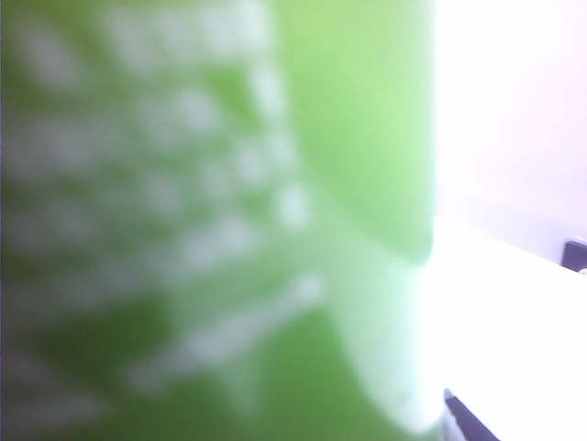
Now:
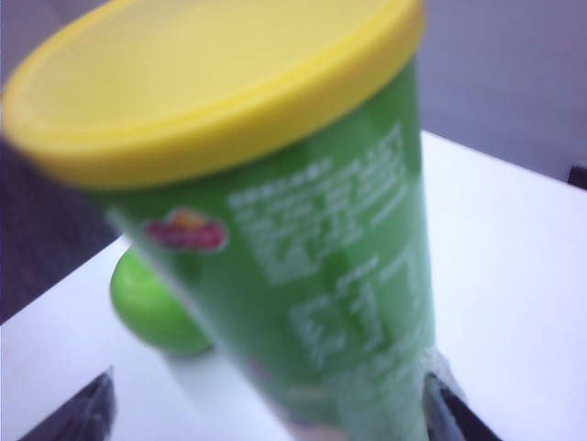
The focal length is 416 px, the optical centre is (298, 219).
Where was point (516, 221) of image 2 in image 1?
[547, 332]
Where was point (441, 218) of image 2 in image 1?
[448, 323]
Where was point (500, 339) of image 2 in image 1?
out of view
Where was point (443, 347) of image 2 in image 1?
out of view
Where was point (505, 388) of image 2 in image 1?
out of view
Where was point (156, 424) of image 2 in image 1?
out of view
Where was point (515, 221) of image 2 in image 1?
[545, 332]
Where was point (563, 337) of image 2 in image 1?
out of view
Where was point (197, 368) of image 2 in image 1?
out of view
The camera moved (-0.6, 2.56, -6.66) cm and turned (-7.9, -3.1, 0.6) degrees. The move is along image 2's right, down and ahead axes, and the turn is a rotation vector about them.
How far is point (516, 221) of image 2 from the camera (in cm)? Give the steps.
In image 1: (547, 332)
Lens distortion: small
With the camera's turn undone = (547, 332) rotated by (7.9, 3.1, -0.6) degrees = (572, 272)
Disparity in x = 572 − 516 = 56 px
Pixels from centre = 572 − 298 = 274 px
Depth = (focal length × move right − pixels from centre × move ahead) ÷ disparity = (416 × (-0.6) − 274 × (-6.66)) ÷ 56 = (-249.6 − (-1824.84)) ÷ 56 = 1575.24 ÷ 56 = 28.1 cm
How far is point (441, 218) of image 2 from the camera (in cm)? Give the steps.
In image 1: (448, 323)
Lens distortion: small
With the camera's turn undone = (448, 323) rotated by (7.9, 3.1, -0.6) degrees = (471, 264)
Disparity in y = 264 − 218 = 46 px
Pixels from centre = 264 − 219 = 45 px
Depth = (focal length × move down − pixels from centre × move ahead) ÷ disparity = (416 × 2.56 − 45 × (-6.66)) ÷ 46 = (1064.96 − (-299.7)) ÷ 46 = 1364.66 ÷ 46 = 29.7 cm
